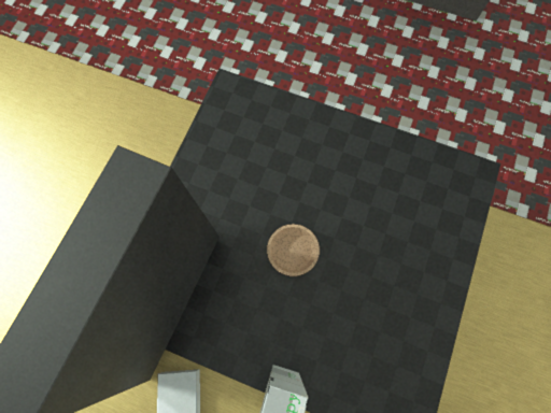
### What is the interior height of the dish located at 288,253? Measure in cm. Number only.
1.2

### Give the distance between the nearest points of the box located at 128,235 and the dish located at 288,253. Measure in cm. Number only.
6.7

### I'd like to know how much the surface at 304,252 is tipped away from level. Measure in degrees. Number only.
0

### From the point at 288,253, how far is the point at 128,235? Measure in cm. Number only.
27.6

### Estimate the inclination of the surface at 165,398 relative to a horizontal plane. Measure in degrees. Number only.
0

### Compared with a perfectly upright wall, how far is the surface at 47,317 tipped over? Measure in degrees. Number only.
90

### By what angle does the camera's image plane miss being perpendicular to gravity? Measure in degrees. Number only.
16

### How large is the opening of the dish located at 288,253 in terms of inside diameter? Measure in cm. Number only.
6.0

